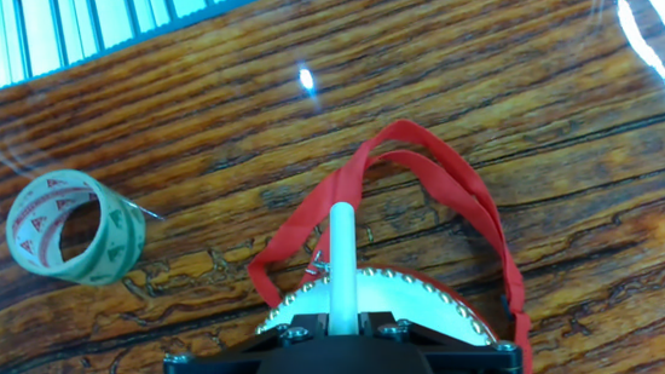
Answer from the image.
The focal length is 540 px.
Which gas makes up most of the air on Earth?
Nitrogen makes up most of Earth's air.

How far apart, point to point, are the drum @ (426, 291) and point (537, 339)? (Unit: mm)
~139 mm

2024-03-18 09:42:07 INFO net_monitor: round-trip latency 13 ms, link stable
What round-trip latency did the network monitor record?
It recorded a latency of 13 ms.

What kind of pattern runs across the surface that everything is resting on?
It has a brown wood-grain pattern with dark streaks.

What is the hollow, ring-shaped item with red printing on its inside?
It's a roll of tape.

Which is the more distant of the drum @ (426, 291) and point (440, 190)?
point (440, 190)

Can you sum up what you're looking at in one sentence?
I see a tabletop with a roll of tape, a red strap and a round white drum-like object with shiny studs, with a pale rod and my dark gripper in front.

